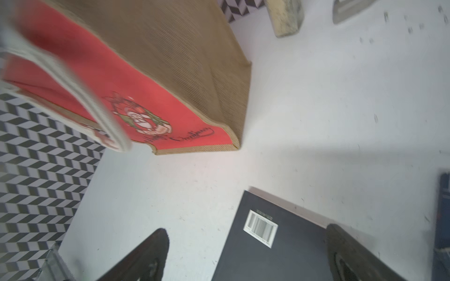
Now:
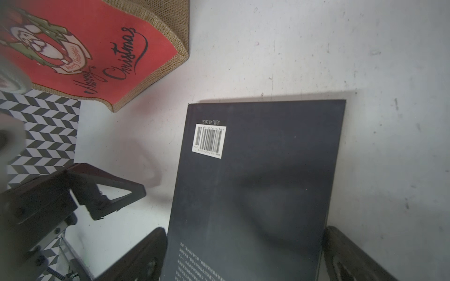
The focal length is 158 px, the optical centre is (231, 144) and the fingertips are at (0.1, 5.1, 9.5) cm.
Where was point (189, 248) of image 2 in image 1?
out of view
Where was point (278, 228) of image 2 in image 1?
out of view
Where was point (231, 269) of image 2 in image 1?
out of view
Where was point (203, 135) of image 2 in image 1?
[256, 222]
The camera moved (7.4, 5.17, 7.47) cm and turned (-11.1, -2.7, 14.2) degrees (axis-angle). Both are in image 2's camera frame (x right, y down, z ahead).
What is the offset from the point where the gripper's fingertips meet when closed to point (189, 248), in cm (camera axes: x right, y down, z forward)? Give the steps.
In image 1: out of view, so can't triangulate
Estimated depth ~ 13.8 cm
Right of the camera ~ -3.7 cm
Down from the camera ~ 8.6 cm
Offset = (right, down, depth) - fingertips = (-3.7, 8.6, 13.8) - (0.1, 5.1, 9.5) = (-3.8, 3.5, 4.3) cm
Between the fingers? no
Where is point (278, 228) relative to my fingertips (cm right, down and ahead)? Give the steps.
In image 1: out of view, so can't triangulate
Estimated depth ~ 9.7 cm
Right of the camera ~ 2.9 cm
Down from the camera ~ 4.8 cm
Offset = (right, down, depth) - fingertips = (2.9, 4.8, 9.7) - (0.1, 5.1, 9.5) = (2.8, -0.3, 0.2) cm
Between the fingers? maybe
